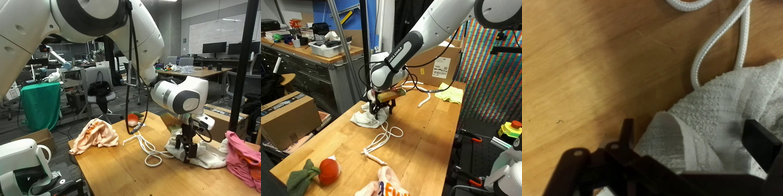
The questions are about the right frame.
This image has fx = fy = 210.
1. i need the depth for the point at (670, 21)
around 6.2 in
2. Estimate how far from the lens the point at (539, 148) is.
around 6.9 in
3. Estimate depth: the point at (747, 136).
around 6.0 in
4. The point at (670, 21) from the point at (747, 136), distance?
around 4.1 in
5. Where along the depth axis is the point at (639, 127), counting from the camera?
around 6.8 in
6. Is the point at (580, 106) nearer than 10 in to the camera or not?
yes
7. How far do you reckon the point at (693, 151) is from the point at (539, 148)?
around 5.1 in
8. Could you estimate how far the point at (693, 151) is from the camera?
around 5.8 in
